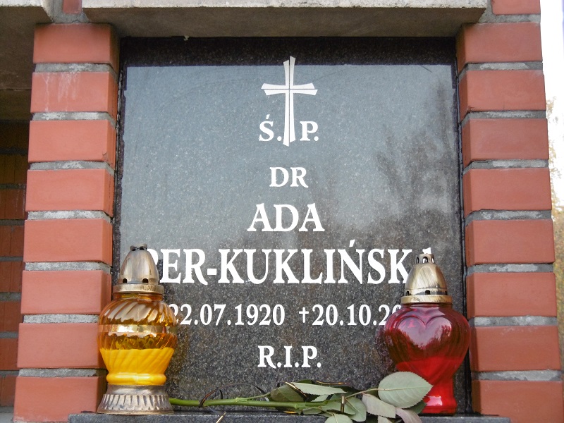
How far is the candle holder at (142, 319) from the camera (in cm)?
140.7
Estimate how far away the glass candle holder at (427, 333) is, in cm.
141.1
